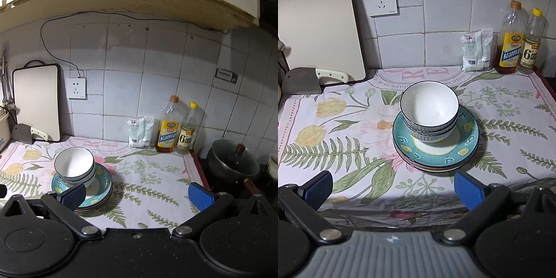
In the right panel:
Input: If you measured from the camera, would point (x=543, y=204) or the white packet at (x=476, y=50) be closer?
Output: point (x=543, y=204)
Input: what depth is the bowls at (x=430, y=112) at
Output: roughly 425 mm
Input: What's the camera depth reading for point (x=446, y=53)?
Output: roughly 673 mm
Input: Please determine whether the plates at (x=467, y=144) is closer to the camera than the cleaver at (x=304, y=82). (yes/no)
Output: yes
Input: Can you tell how far the floral cloth at (x=338, y=130) is from the camera?
Output: roughly 540 mm
Input: So how far away from us is point (x=516, y=114) in this picture?
Output: roughly 567 mm
